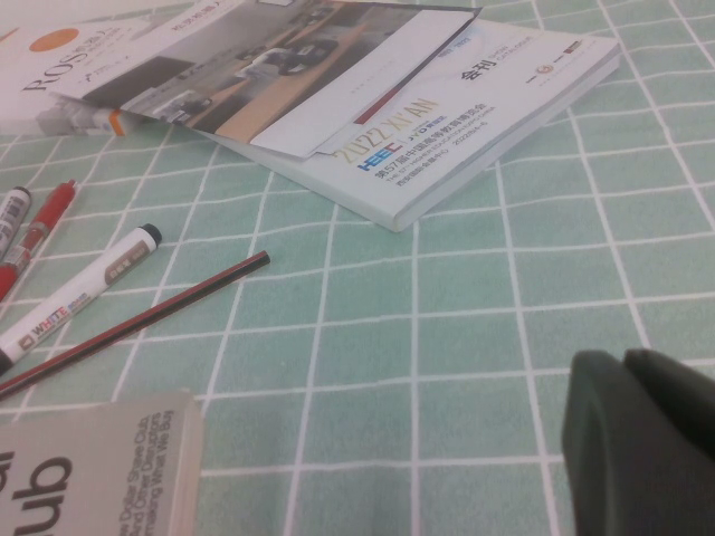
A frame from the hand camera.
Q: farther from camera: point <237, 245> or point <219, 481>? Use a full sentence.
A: Seen from the camera, of point <237, 245> and point <219, 481> the further one is point <237, 245>.
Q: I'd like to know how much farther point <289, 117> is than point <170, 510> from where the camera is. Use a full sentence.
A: The range offset of point <289, 117> beyond point <170, 510> is 22.4cm.
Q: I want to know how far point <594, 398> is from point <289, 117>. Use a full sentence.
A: The straight-line distance between point <594, 398> and point <289, 117> is 39.6cm.
